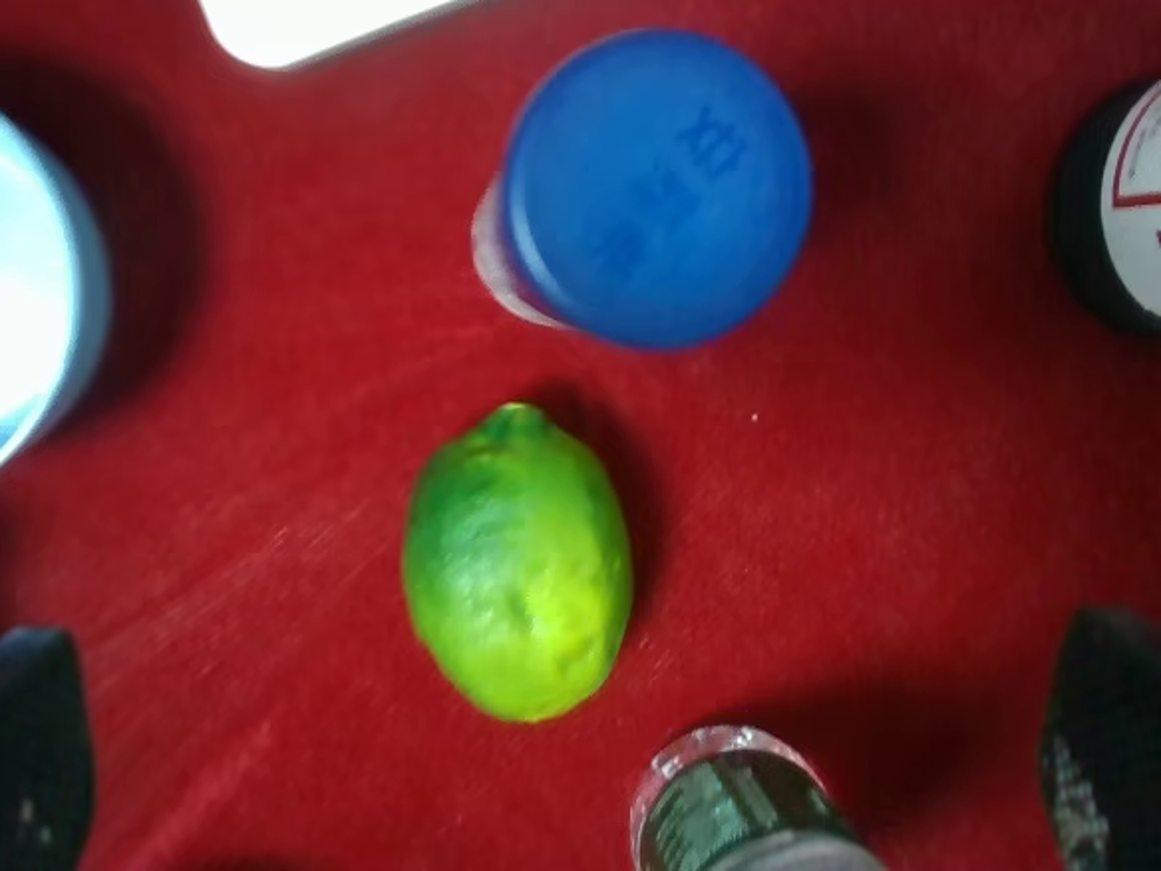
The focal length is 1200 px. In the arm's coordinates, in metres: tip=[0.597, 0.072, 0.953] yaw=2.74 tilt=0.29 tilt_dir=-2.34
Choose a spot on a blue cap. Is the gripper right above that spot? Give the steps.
Blue cap: at (659, 170)
Where the gripper would land: (459, 397)
Offset right in the picture ≈ 0.023 m
Offset up in the picture ≈ 0.056 m
Picture right, in the arm's axes = (cos(yaw), sin(yaw)) = (cos(2.74), sin(2.74)) = (-0.920, 0.391)
Picture up, in the arm's axes = (-sin(yaw), cos(yaw)) = (-0.391, -0.920)
Move = offset right × picture right + offset up × picture up = 0.023 × (-0.920, 0.391) + 0.056 × (-0.391, -0.920) = (-0.043, -0.043) m
Goal = tip + move = (0.597, 0.072) + (-0.043, -0.043) = (0.554, 0.029) m
Distance to move = √((-0.043)² + (-0.043)²) = 0.061 m
Lined up (within 0.02 m)? 0.061 ≥ 0.02, so no
